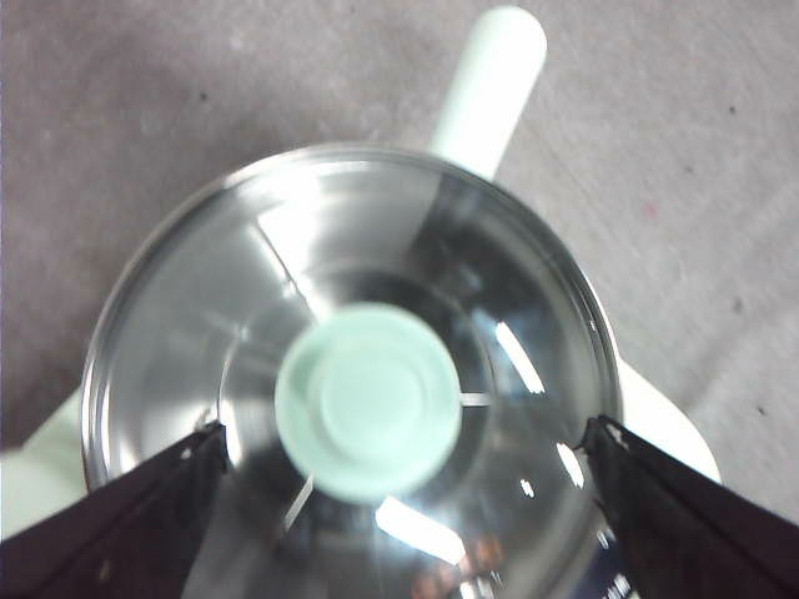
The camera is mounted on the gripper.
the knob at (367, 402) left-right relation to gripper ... left
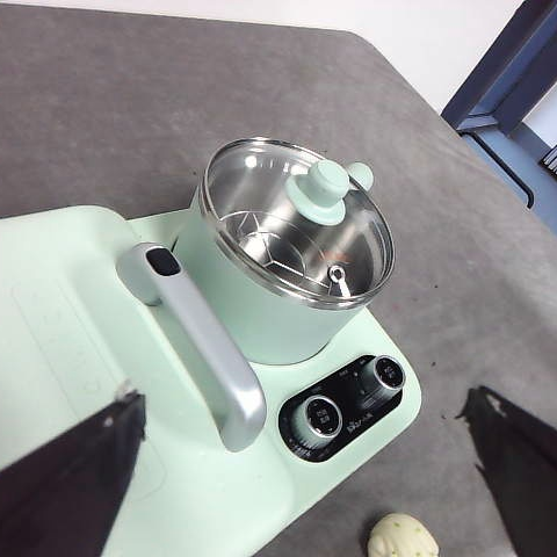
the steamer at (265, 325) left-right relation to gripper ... left
